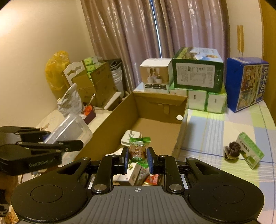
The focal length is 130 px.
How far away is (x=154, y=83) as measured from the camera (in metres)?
0.583

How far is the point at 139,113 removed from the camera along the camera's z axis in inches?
21.47

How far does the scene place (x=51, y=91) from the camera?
1.375 m

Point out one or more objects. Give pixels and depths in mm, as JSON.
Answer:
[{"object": "candy", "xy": [137, 150], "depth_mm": 143}, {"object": "dark wrapped sweet", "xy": [231, 149], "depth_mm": 307}]

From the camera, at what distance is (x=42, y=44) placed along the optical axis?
1.049 m

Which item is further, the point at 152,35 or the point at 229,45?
the point at 152,35

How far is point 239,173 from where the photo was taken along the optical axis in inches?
10.71

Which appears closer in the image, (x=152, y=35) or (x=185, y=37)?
(x=185, y=37)

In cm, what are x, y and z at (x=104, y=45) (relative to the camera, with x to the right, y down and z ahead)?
(-48.8, -110.2, 165.3)

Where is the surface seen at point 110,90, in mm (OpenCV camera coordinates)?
(-323, -336, 1461)

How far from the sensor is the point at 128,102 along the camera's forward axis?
47.4cm

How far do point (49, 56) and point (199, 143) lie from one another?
178.8 cm

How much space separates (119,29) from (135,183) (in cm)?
167.4

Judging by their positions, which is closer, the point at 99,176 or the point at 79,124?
the point at 99,176

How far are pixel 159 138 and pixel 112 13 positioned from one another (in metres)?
1.659

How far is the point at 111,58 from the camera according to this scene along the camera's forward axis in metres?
1.759

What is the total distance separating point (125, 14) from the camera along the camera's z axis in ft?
3.911

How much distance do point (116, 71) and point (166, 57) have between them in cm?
64.0
